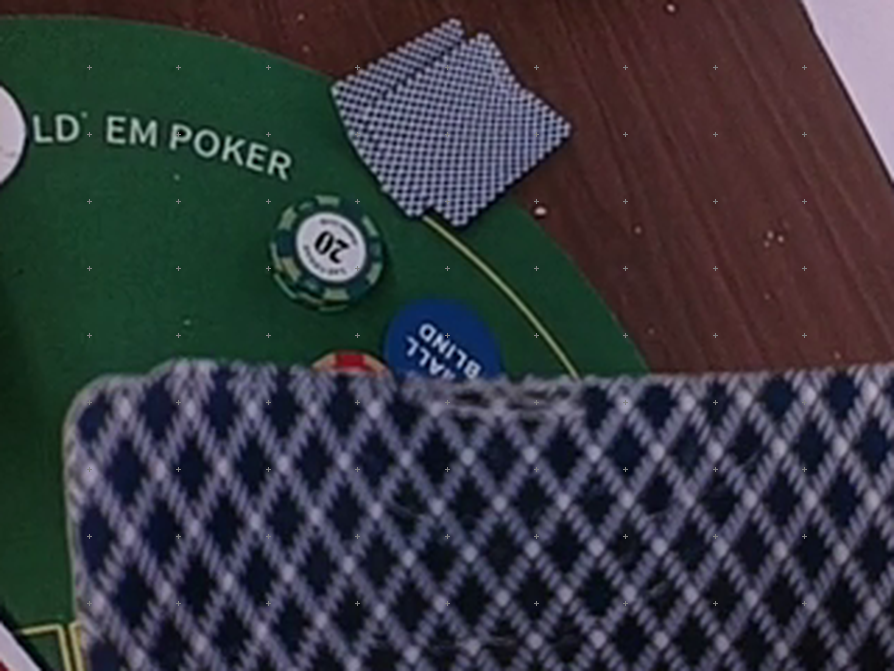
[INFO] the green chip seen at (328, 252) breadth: 4.3 cm.
